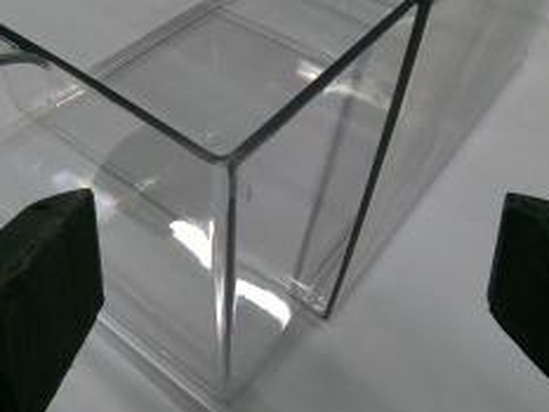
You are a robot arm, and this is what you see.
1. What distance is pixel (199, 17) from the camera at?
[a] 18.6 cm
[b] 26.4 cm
b
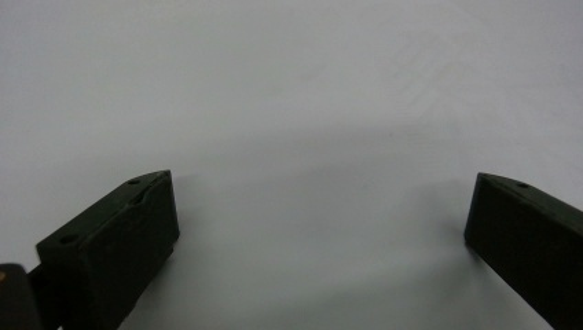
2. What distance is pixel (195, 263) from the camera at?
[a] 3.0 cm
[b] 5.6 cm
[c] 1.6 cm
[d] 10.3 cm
d
